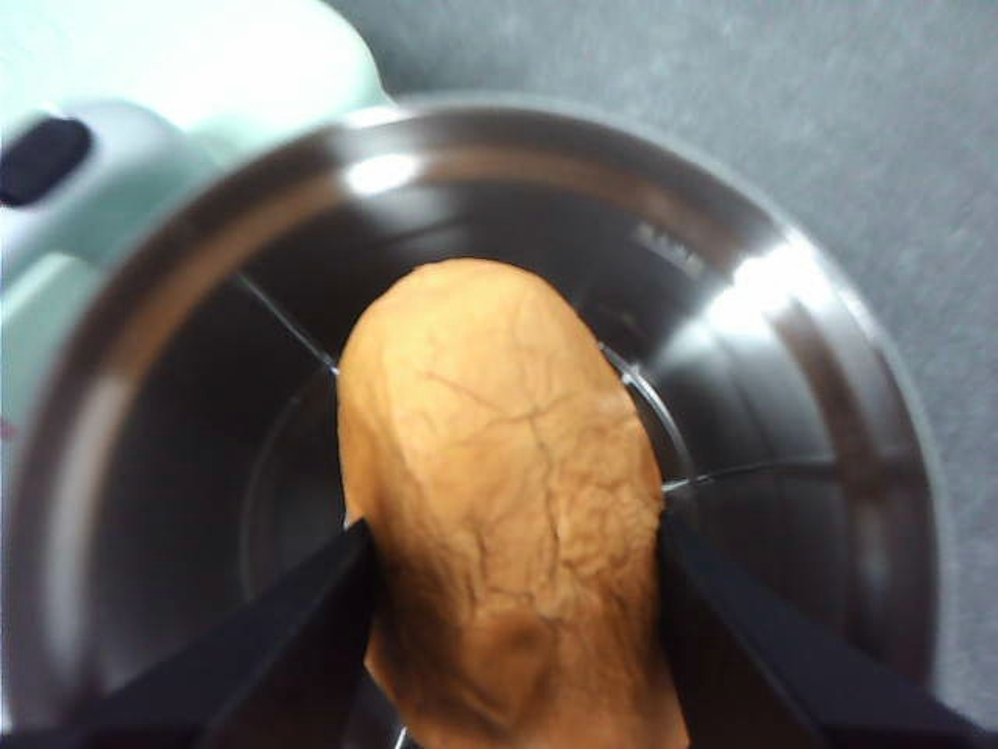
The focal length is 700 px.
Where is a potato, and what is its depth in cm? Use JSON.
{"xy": [504, 482], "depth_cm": 9.8}
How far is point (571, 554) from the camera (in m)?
0.097
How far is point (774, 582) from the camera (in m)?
0.146
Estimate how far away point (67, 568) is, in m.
0.117
